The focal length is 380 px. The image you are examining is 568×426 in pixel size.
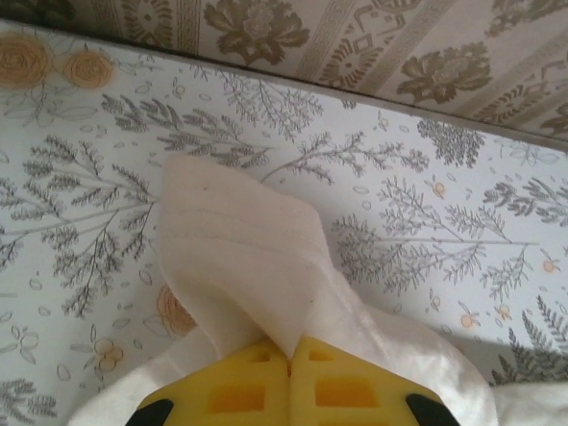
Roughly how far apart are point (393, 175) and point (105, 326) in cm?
21.0

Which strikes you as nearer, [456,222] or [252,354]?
[252,354]

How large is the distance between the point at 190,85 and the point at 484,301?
0.25 metres

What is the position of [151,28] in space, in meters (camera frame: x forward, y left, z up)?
(0.248, 0.088, 0.123)

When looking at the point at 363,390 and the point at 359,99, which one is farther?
the point at 359,99

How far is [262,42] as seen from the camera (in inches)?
10.05

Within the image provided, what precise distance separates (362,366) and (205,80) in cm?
22.6

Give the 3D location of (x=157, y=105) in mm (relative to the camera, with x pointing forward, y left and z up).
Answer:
(240, 81, 69)

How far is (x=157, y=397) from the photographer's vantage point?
0.210 feet

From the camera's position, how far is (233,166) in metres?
0.24

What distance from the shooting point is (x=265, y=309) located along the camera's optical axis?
0.307 feet

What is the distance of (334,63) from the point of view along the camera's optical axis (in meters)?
0.27

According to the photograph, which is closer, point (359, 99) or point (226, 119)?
point (226, 119)

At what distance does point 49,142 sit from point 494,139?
32.0 cm

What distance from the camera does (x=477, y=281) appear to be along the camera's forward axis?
26.9 cm

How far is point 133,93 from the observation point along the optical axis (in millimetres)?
238

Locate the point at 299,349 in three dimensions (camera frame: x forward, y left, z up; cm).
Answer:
(8.2, -0.3, -3.0)

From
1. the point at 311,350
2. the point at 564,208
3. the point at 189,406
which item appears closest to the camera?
the point at 189,406

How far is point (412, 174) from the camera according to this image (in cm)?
27.5

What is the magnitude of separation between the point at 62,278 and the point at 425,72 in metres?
0.27

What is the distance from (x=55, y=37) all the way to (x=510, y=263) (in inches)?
13.78

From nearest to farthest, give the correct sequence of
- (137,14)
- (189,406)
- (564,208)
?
(189,406) < (137,14) < (564,208)

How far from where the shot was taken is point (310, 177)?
0.26 meters
